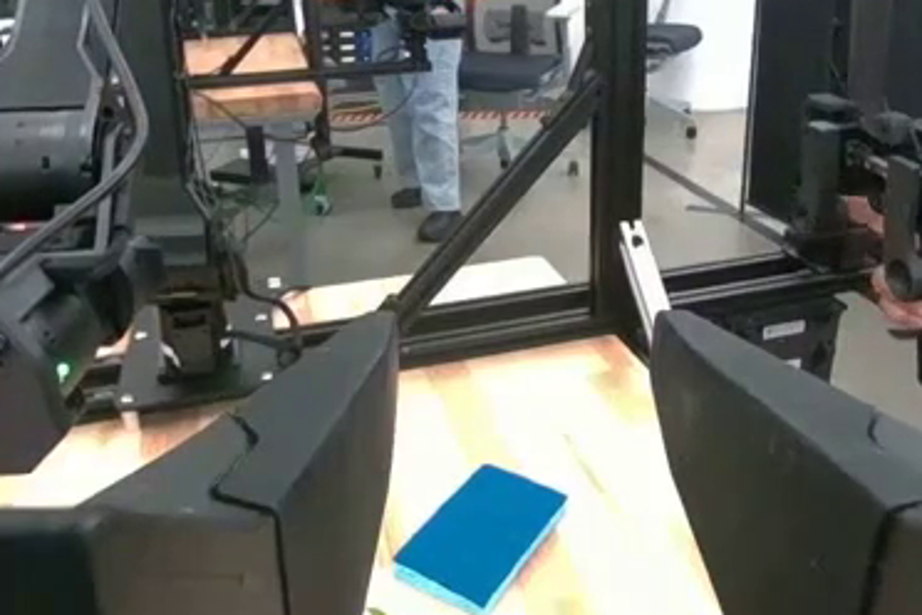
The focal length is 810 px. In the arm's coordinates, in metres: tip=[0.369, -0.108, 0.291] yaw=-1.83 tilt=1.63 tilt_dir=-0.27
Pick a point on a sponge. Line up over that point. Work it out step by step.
Sponge: pixel (482, 534)
Spot straight below the gripper: below the picture
Offset right in the picture ≈ -0.019 m
Offset up in the picture ≈ 0.302 m
Picture right, in the arm's axes = (cos(yaw), sin(yaw)) = (cos(-1.83), sin(-1.83)) = (-0.256, -0.967)
Picture up, in the arm's axes = (-sin(yaw), cos(yaw)) = (0.967, -0.256)
Move = offset right × picture right + offset up × picture up = -0.019 × (-0.256, -0.967) + 0.302 × (0.967, -0.256) = (0.297, -0.059) m
Goal = tip + move = (0.369, -0.108) + (0.297, -0.059) = (0.666, -0.167) m
Length of the move = √(0.297² + (-0.059)²) = 0.303 m
Lined up before the move (within 0.02 m)? 0.303 ≥ 0.02, so no
